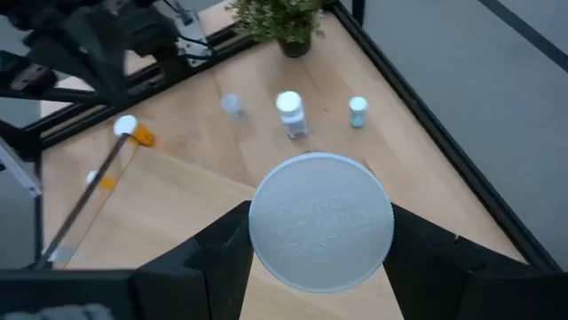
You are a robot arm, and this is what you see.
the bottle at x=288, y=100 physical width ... 37 millimeters.
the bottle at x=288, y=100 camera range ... 455 millimeters.
